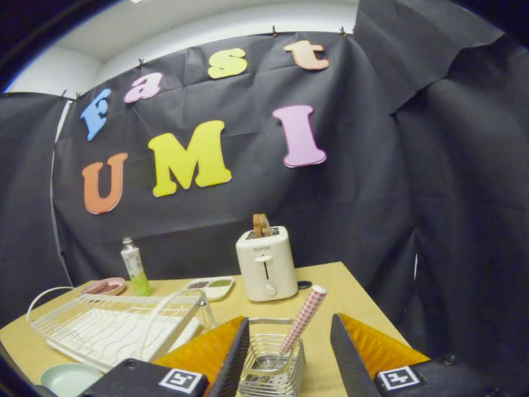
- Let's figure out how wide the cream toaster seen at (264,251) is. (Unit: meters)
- Just about 0.120 meters.
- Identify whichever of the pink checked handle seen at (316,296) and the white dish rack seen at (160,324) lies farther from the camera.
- The more distant is the white dish rack.
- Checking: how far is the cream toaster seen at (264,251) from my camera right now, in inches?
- The depth is 18.6 inches.
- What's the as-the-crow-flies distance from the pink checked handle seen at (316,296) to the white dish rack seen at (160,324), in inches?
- Around 15.4 inches.
